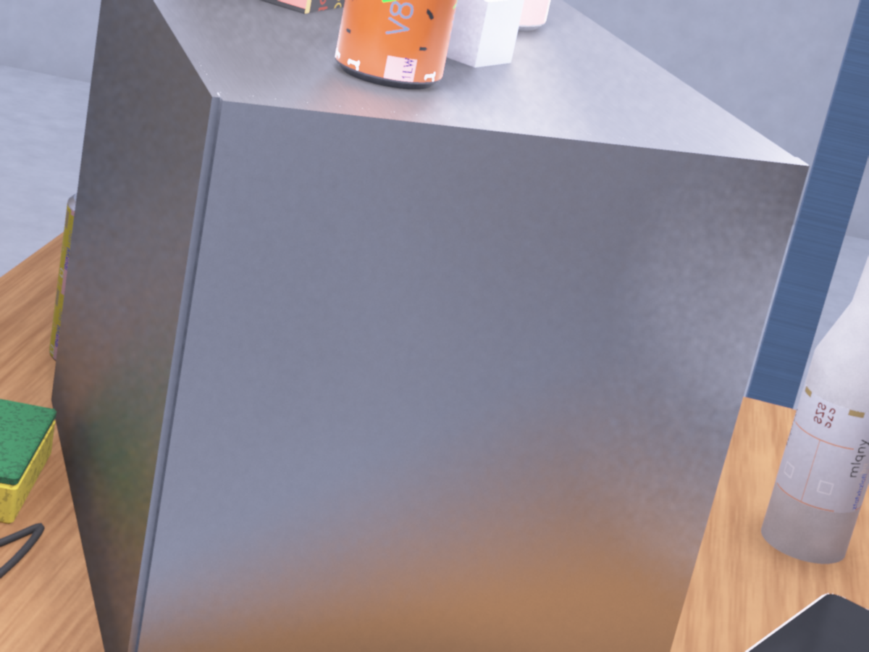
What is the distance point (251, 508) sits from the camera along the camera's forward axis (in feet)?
2.71

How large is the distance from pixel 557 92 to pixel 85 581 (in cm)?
38.1

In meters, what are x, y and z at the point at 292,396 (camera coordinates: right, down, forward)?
(-0.067, 0.033, 0.806)

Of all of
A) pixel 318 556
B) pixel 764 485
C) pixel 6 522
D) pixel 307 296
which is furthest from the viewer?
pixel 764 485

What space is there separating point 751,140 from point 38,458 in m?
0.48

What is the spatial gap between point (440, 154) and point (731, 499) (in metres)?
0.54

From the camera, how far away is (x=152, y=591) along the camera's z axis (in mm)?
827

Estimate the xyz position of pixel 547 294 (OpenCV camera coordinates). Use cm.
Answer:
(5.4, -1.5, 82.4)

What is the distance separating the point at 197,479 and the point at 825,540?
0.52 m

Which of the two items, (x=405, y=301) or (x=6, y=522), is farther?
(x=6, y=522)

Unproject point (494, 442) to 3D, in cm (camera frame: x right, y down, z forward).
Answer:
(3.0, 5.8, 85.0)

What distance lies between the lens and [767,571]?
3.746 feet

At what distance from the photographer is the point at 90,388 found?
3.308 feet

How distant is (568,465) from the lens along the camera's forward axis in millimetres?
868

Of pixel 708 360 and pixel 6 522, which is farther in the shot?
pixel 6 522

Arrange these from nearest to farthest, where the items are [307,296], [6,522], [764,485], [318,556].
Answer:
[307,296] < [318,556] < [6,522] < [764,485]

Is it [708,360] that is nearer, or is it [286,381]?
[286,381]

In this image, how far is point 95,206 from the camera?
40.87 inches

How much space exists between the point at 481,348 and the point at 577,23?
0.32m

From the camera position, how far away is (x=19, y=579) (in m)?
0.96

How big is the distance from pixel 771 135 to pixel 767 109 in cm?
7.0

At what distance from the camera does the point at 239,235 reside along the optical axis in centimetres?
76.5

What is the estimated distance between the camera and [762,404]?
141.9cm
